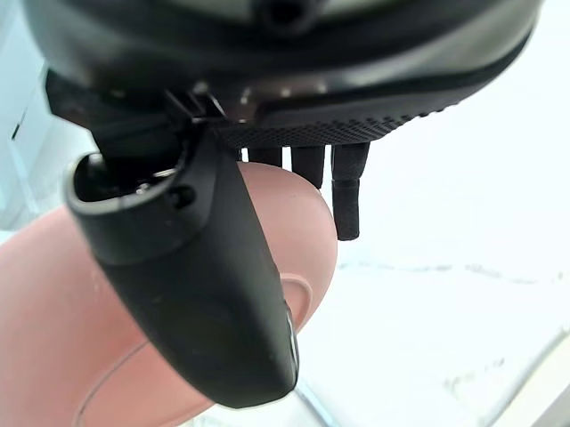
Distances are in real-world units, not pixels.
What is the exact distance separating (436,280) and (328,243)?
34.7 centimetres

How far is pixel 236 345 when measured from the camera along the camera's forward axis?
67 mm

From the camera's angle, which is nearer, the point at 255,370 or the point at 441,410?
the point at 255,370

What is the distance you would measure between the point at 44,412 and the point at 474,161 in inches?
19.44

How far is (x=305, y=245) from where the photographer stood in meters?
0.11

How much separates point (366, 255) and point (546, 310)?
231mm

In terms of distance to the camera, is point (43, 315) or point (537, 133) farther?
point (537, 133)

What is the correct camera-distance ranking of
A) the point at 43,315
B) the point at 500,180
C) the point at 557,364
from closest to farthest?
1. the point at 43,315
2. the point at 557,364
3. the point at 500,180

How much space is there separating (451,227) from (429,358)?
0.626ft

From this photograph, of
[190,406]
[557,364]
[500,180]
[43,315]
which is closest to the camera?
[43,315]

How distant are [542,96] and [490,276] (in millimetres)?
262

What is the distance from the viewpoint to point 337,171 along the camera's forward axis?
0.416 feet

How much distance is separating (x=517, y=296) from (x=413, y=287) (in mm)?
123

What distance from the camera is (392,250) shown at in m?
0.44

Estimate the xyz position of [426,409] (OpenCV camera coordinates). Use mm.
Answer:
(189, 264, 371)

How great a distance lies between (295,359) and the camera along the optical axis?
0.10m

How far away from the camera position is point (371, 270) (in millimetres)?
445

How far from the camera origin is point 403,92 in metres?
0.05

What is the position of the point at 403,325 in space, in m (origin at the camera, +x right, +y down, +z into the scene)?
(0.173, 0.161, 0.406)

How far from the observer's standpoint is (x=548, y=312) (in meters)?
0.33

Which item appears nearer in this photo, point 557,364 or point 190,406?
point 190,406

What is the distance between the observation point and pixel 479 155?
1.307ft

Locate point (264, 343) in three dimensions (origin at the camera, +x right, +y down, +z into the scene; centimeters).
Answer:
(-0.6, 3.3, 7.1)
